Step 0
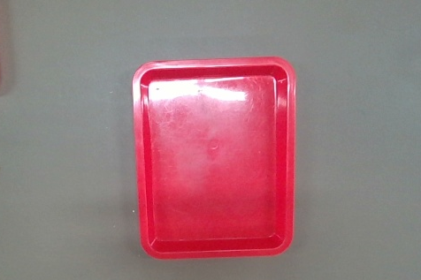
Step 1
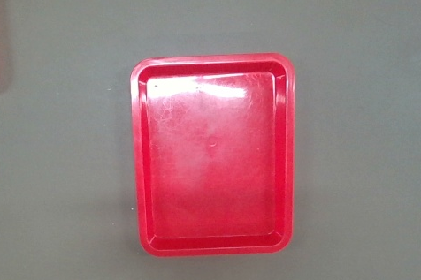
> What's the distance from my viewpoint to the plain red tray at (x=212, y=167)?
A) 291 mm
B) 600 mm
B)
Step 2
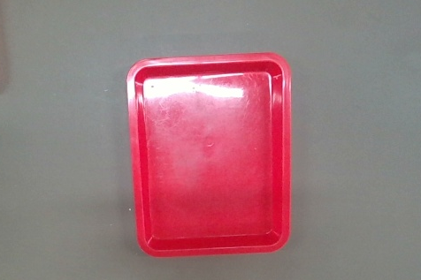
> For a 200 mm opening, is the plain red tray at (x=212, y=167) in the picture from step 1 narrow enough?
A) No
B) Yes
A)
